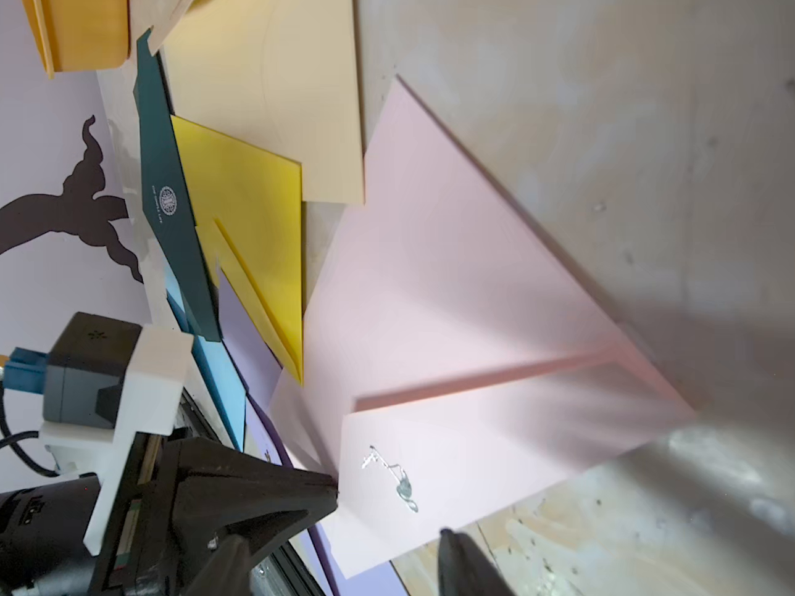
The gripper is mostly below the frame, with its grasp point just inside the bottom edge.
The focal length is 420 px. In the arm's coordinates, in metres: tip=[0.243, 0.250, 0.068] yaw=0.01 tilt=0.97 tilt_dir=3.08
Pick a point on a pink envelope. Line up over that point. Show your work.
Pink envelope: pixel (476, 375)
Going straight down, the gripper lands at: (507, 456)
Gap right in the image: about -0.014 m
Gap up in the image: about 0.020 m
Image right, in the arm's axes = (cos(yaw), sin(yaw)) = (cos(0.01), sin(0.01)) = (1.000, 0.010)
Image up, in the arm's axes = (-sin(yaw), cos(yaw)) = (-0.010, 1.000)
Move = gap right * image right + gap up * image up = -0.014 * (1.000, 0.010) + 0.020 * (-0.010, 1.000) = (-0.014, 0.020) m
Goal = tip + move = (0.243, 0.250) + (-0.014, 0.020) = (0.229, 0.270) m
Distance to move = sqrt((-0.014)^2 + 0.020^2) = 0.024 m
Lined up before the move (within 0.02 m)? 0.024 >= 0.02, so no
